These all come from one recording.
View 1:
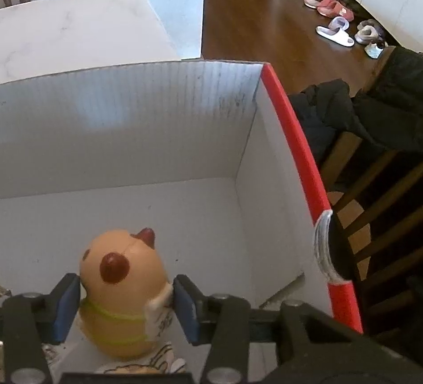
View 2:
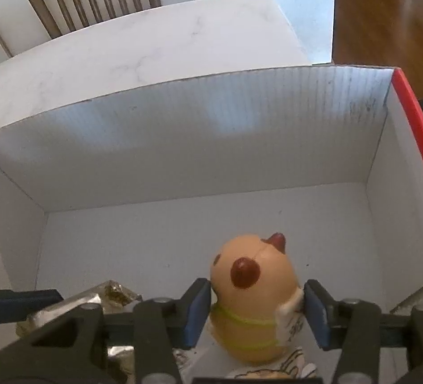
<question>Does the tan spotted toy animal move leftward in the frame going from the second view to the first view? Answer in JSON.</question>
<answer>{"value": "yes"}</answer>
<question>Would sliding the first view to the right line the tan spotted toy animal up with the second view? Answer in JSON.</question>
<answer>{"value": "yes"}</answer>
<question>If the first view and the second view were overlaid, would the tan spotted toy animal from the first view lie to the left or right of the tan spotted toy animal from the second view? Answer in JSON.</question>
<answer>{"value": "left"}</answer>
